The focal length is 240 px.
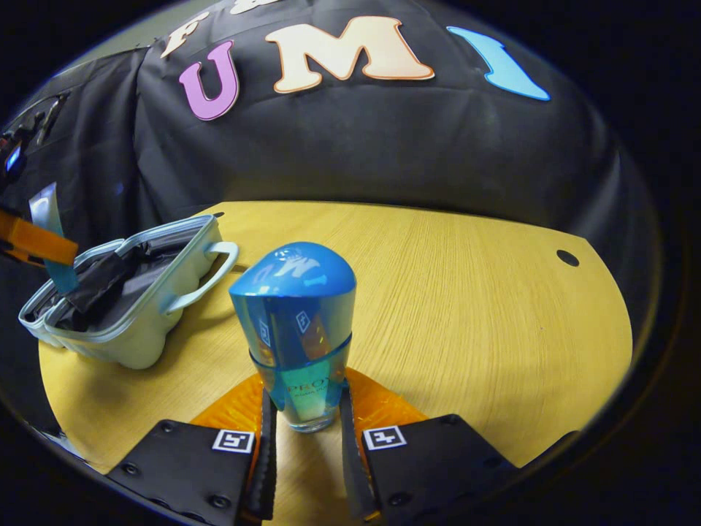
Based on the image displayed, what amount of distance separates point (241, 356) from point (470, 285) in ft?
0.93

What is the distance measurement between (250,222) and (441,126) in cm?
51.7

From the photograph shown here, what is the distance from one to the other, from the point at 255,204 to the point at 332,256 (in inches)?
26.58

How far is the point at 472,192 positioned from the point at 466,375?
1.488ft

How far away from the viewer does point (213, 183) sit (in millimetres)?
686

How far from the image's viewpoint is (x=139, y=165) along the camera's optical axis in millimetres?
706

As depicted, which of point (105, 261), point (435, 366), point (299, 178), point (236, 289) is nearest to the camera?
point (236, 289)

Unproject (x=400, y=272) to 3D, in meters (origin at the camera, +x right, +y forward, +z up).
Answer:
(0.068, 0.313, -0.014)

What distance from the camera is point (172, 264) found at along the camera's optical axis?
0.23 metres

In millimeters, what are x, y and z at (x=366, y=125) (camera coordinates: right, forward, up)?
(53, 449, 348)

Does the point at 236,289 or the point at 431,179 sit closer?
the point at 236,289

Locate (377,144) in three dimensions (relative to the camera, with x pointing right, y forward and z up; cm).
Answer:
(7.2, 47.4, 30.2)

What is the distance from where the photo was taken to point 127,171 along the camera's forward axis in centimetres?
64.8

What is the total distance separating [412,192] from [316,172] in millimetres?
247

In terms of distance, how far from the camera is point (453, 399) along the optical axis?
15.1 cm

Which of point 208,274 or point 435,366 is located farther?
point 208,274

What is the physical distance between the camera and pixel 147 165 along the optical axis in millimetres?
705

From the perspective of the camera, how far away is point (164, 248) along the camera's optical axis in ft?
1.19

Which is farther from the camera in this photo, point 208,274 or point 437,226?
point 437,226

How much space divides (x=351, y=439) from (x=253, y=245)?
41.3 centimetres

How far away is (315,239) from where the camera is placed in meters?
0.41

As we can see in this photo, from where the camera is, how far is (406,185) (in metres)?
0.52

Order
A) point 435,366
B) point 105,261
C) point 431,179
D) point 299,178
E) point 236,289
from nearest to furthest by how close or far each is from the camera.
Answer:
point 236,289 → point 435,366 → point 105,261 → point 431,179 → point 299,178
